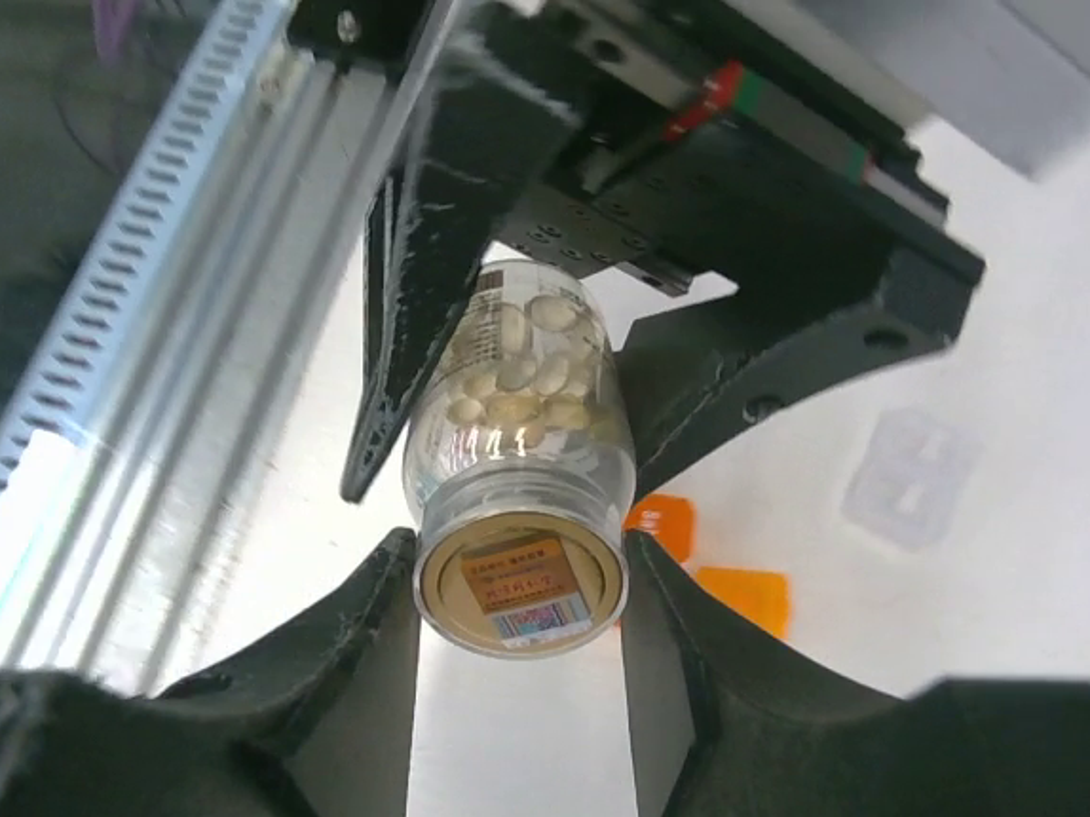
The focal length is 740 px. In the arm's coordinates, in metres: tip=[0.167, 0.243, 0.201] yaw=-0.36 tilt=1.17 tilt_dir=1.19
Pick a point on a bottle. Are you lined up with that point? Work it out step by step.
Bottle: pixel (519, 460)
Going straight down, the gripper lands at: (525, 548)
Error right in the picture: about -0.002 m
Error up in the picture: about 0.013 m
Picture right, in the arm's axes = (cos(yaw), sin(yaw)) = (cos(-0.36), sin(-0.36)) = (0.936, -0.352)
Picture up, in the arm's axes = (-sin(yaw), cos(yaw)) = (0.352, 0.936)
Move = error right * picture right + error up * picture up = -0.002 * (0.936, -0.352) + 0.013 * (0.352, 0.936) = (0.003, 0.013) m
Goal = tip + move = (0.167, 0.243) + (0.003, 0.013) = (0.170, 0.256) m
Distance to move = sqrt(0.003^2 + 0.013^2) = 0.013 m
Lined up (within 0.02 m)? 0.013 < 0.02, so yes
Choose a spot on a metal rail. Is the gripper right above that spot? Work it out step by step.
Metal rail: pixel (84, 555)
Going straight down, the gripper lands at: (525, 548)
Error right in the picture: about -0.189 m
Error up in the picture: about 0.026 m
Picture right, in the arm's axes = (cos(yaw), sin(yaw)) = (cos(-0.36), sin(-0.36)) = (0.936, -0.352)
Picture up, in the arm's axes = (-sin(yaw), cos(yaw)) = (0.352, 0.936)
Move = error right * picture right + error up * picture up = -0.189 * (0.936, -0.352) + 0.026 * (0.352, 0.936) = (-0.168, 0.091) m
Goal = tip + move = (0.167, 0.243) + (-0.168, 0.091) = (-0.001, 0.334) m
Distance to move = sqrt((-0.168)^2 + 0.091^2) = 0.191 m
Lined up (within 0.02 m)? 0.191 >= 0.02, so no
